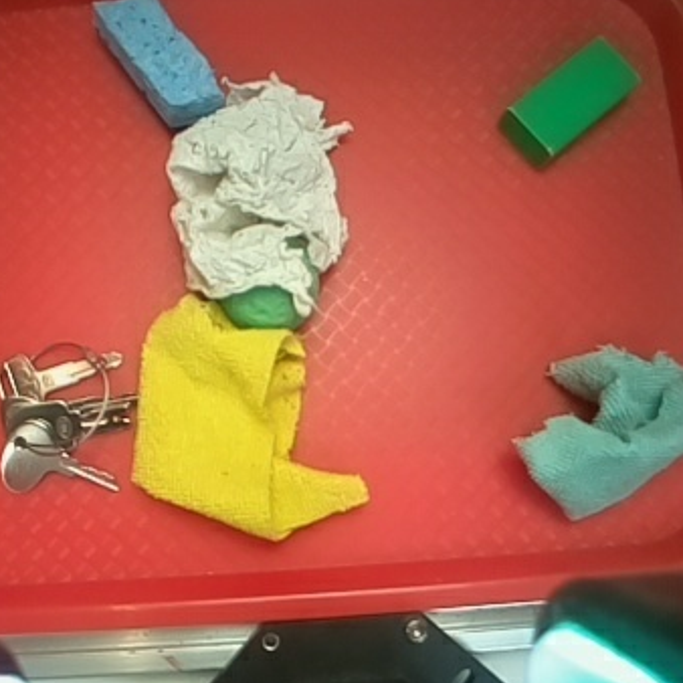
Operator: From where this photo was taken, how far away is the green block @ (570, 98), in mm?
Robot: 292 mm
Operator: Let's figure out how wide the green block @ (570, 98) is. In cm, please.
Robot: 3.0 cm
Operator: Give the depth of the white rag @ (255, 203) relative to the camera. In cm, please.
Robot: 27.0 cm
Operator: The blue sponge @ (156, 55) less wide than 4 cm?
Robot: yes
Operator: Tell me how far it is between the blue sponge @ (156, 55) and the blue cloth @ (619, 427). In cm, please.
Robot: 25.0 cm
